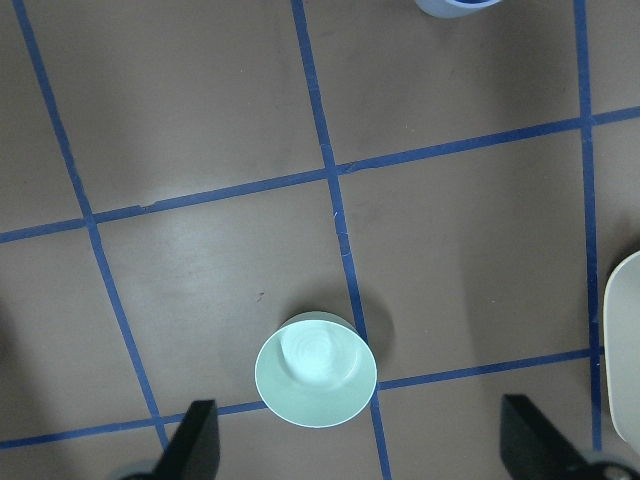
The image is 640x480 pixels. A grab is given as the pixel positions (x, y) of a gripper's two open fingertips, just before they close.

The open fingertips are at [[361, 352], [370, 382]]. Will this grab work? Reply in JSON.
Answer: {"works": false, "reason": "too_narrow"}

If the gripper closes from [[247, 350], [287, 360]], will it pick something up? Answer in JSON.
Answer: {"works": true}

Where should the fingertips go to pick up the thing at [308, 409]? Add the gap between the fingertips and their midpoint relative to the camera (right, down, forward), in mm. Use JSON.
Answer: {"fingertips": [[348, 366], [383, 368]], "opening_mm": 37, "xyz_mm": [46, 133, 483]}

